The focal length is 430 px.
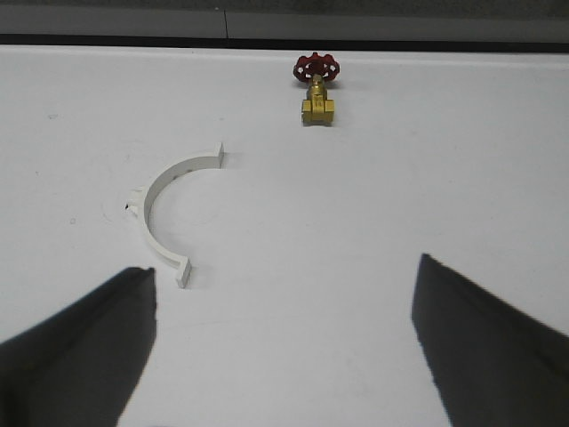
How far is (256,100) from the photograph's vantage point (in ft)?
1.65

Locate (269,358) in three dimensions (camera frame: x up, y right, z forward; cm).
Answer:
(-13.1, -1.2, 35.0)

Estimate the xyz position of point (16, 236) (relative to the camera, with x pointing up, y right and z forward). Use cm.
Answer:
(-3.9, -24.7, 40.5)

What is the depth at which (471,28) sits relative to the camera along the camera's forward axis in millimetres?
529

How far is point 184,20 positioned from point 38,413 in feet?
1.70

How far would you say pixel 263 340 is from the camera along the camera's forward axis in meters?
0.36

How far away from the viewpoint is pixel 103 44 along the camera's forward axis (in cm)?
54.8

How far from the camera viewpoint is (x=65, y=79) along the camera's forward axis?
51.4 centimetres

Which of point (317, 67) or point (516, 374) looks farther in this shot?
point (317, 67)

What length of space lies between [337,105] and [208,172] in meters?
0.17

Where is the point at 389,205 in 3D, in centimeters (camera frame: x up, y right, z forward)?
(-1.1, 10.3, 42.9)

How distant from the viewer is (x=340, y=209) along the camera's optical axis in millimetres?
426

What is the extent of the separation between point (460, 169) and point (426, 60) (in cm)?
16.5

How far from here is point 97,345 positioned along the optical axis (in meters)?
0.08

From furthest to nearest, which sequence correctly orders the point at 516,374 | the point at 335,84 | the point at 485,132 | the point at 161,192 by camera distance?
the point at 335,84
the point at 485,132
the point at 161,192
the point at 516,374

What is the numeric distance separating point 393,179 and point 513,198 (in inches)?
4.61

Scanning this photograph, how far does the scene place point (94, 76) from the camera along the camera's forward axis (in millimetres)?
516

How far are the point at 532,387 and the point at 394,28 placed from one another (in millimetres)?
520

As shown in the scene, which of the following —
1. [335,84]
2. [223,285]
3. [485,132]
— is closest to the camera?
[223,285]

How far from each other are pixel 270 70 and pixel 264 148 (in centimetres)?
11.8

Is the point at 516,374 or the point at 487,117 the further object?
the point at 487,117

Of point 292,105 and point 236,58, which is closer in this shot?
point 292,105

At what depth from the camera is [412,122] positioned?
48.7cm
